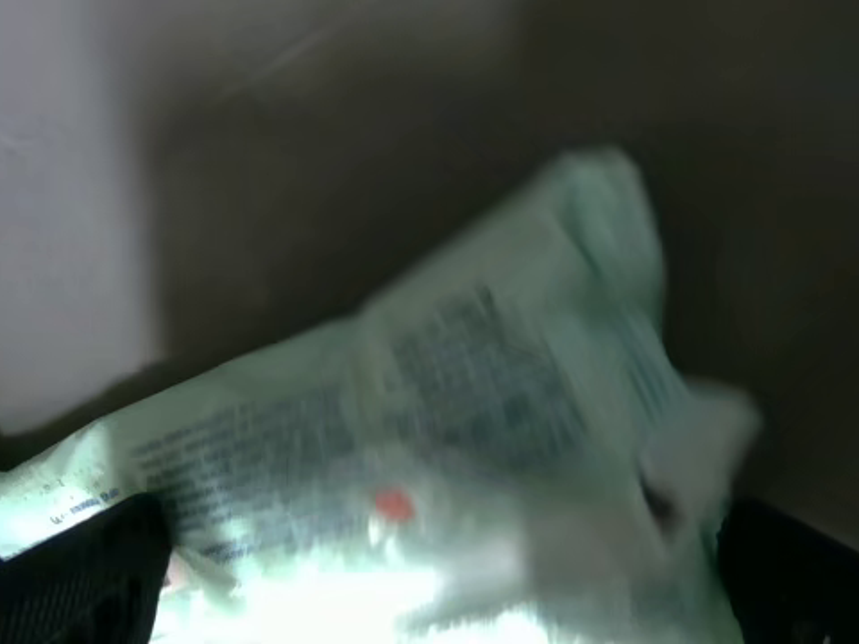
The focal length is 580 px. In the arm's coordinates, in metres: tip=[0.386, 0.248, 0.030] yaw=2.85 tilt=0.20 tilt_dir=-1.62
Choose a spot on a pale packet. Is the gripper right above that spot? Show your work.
Pale packet: at (451, 401)
Where the gripper would land: (432, 528)
Offset right in the picture ~ 0.003 m
Offset up in the picture ~ 0.022 m
Picture right, in the arm's axes = (cos(yaw), sin(yaw)) = (cos(2.85), sin(2.85)) = (-0.958, 0.287)
Picture up, in the arm's axes = (-sin(yaw), cos(yaw)) = (-0.287, -0.958)
Move = offset right * picture right + offset up * picture up = 0.003 * (-0.958, 0.287) + 0.022 * (-0.287, -0.958) = (-0.009, -0.020) m
Target = tip + move = (0.386, 0.248) + (-0.009, -0.020) = (0.377, 0.228) m
Distance to move = sqrt((-0.009)**2 + (-0.020)**2) = 0.022 m
Lined up (within 0.02 m)? 0.022 >= 0.02, so no
